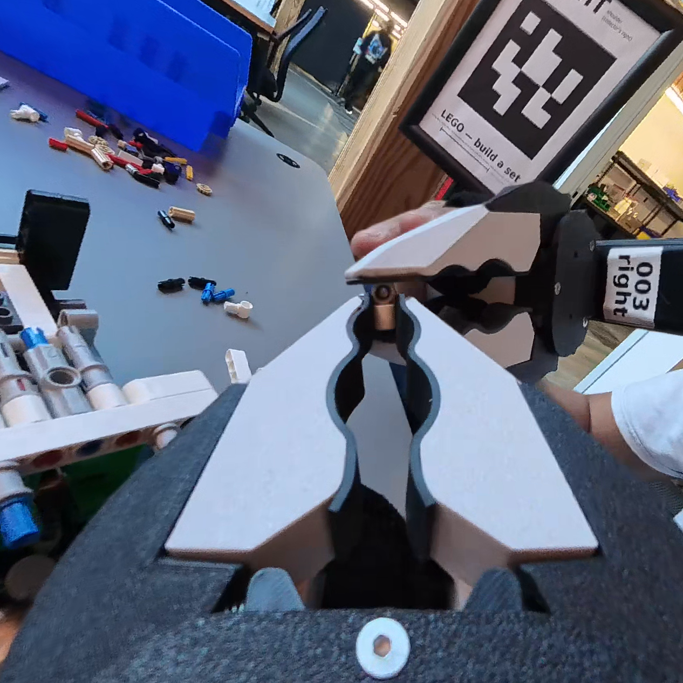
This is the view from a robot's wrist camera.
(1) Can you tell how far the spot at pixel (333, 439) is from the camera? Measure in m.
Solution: approx. 0.083 m
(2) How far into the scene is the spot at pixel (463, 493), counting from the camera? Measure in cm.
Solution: approx. 7.0 cm
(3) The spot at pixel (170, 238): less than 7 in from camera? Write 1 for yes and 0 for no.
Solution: 0
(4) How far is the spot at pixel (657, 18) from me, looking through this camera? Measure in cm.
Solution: approx. 49.0 cm
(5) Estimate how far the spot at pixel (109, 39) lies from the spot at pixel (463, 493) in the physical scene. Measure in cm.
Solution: approx. 47.7 cm
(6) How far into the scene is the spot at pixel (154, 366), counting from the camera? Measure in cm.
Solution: approx. 21.7 cm
